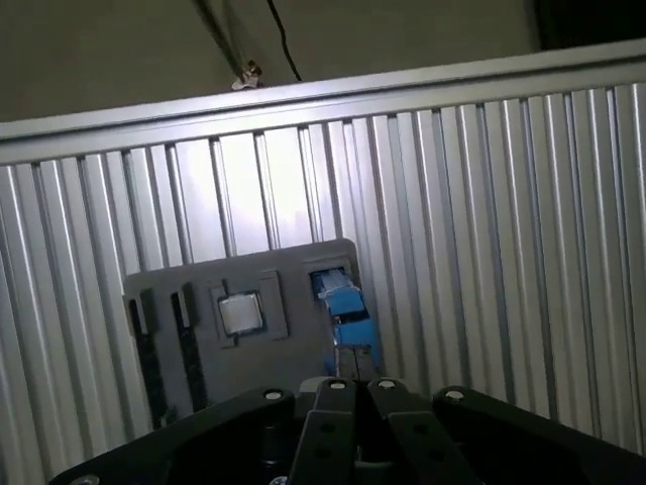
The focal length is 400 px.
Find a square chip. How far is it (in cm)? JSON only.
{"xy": [240, 314], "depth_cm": 34.0}
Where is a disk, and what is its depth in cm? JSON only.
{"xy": [348, 308], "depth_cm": 19.8}
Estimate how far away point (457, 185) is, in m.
0.356
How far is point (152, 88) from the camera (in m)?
1.079
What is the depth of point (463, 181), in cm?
35.8
